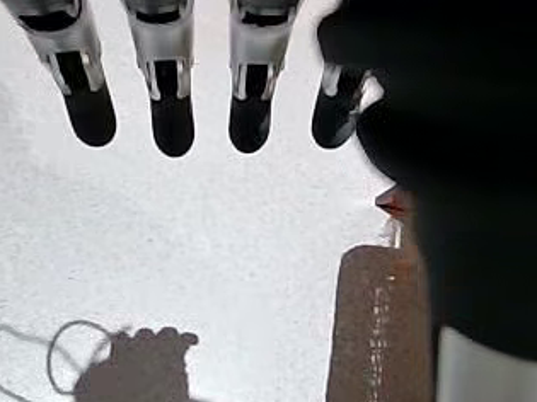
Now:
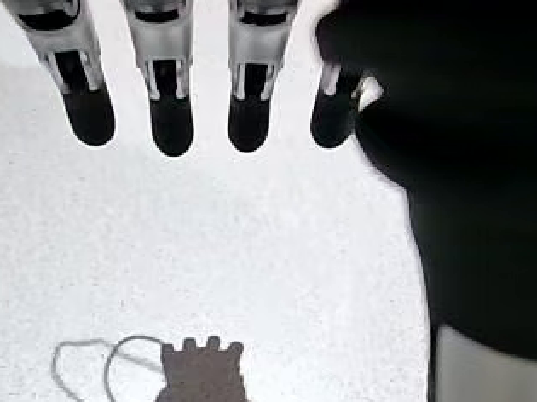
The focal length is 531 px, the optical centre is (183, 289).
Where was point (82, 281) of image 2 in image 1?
out of view
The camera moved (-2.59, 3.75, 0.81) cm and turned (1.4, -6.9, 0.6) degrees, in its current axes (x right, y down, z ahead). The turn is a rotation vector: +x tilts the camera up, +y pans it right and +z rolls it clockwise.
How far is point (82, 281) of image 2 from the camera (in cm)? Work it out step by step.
In image 1: out of view, so can't triangulate
Depth by eye ~ 54.3 cm
